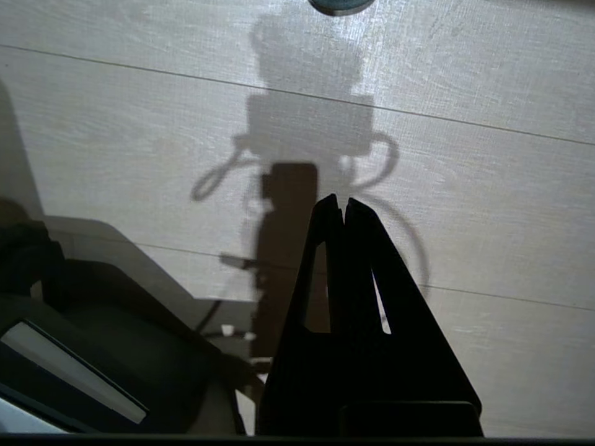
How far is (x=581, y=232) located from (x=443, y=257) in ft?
0.525

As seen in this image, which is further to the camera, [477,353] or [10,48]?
[477,353]

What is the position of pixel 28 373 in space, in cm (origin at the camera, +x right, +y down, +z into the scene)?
(-17.4, 9.8, 26.1)

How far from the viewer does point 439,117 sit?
1.347ft

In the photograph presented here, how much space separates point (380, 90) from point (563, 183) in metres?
0.230

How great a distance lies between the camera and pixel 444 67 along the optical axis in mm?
393

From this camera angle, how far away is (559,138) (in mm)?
412

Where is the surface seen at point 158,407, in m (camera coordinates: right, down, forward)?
(-0.114, 0.151, 0.328)

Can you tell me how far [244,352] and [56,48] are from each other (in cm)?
40.2

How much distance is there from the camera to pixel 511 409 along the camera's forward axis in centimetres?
54.0

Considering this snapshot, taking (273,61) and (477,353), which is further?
(477,353)

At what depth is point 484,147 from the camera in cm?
41.9

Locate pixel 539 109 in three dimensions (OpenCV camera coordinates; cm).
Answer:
(25.1, -11.8, 40.3)

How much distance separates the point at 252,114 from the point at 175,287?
23.2cm

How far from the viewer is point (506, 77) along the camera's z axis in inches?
15.51

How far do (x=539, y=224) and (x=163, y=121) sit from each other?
43.3 centimetres

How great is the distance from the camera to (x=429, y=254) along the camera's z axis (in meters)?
0.465

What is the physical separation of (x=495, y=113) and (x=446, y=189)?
0.301 feet

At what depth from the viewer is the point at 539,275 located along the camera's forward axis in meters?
0.469

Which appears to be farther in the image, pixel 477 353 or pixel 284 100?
pixel 477 353

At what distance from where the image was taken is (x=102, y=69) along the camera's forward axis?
0.408 metres
